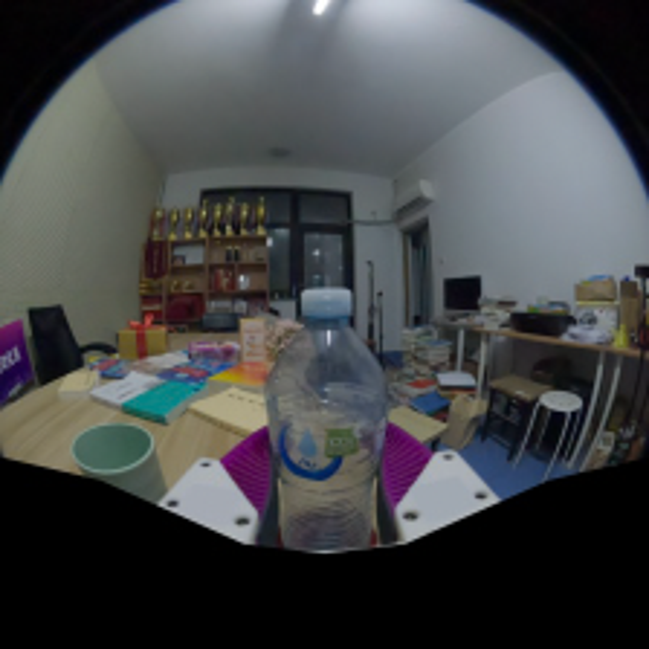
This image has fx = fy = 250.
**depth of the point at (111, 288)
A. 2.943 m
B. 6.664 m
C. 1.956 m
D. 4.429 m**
C. 1.956 m

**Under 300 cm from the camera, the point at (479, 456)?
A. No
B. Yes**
B. Yes

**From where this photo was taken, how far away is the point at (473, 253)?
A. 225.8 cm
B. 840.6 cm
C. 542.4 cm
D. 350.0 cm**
A. 225.8 cm

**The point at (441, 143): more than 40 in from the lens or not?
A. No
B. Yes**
B. Yes

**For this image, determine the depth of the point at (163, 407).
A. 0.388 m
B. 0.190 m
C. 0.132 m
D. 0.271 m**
A. 0.388 m

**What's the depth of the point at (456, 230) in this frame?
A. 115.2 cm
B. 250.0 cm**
B. 250.0 cm

